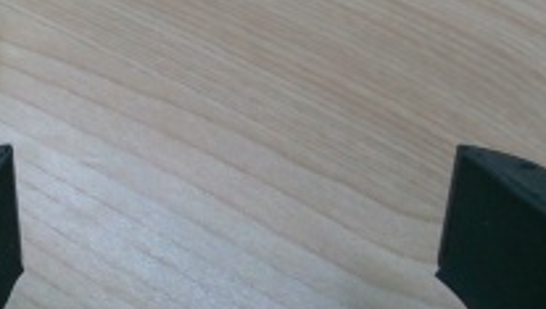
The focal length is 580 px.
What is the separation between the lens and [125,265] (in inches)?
5.05

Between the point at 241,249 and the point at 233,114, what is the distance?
3.6 centimetres

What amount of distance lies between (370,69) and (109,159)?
0.238ft

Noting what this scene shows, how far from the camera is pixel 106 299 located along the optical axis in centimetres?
12.4

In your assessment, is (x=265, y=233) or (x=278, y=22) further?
(x=278, y=22)

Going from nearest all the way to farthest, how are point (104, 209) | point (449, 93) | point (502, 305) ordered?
point (502, 305) < point (104, 209) < point (449, 93)

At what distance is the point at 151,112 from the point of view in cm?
14.7

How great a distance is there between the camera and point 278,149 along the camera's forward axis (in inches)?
5.70

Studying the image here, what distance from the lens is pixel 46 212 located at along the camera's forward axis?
13.2cm

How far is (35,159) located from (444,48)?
112 mm

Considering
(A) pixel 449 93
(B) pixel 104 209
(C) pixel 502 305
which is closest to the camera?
(C) pixel 502 305

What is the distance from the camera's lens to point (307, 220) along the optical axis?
137 mm

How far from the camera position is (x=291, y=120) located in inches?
5.86

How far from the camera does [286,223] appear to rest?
0.136 meters

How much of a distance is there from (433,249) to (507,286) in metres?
0.053

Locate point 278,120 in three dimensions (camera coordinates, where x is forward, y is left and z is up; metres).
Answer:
(0.148, -0.001, 0.009)

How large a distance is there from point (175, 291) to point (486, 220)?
69 millimetres

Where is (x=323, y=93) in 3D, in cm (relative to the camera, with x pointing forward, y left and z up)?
(15.3, -1.2, 1.6)

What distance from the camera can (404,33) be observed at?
0.164m

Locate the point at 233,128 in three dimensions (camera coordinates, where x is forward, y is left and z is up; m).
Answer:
(0.146, 0.010, 0.007)

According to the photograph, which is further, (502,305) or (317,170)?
(317,170)

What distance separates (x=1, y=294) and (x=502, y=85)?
13.1 cm

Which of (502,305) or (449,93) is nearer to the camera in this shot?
(502,305)
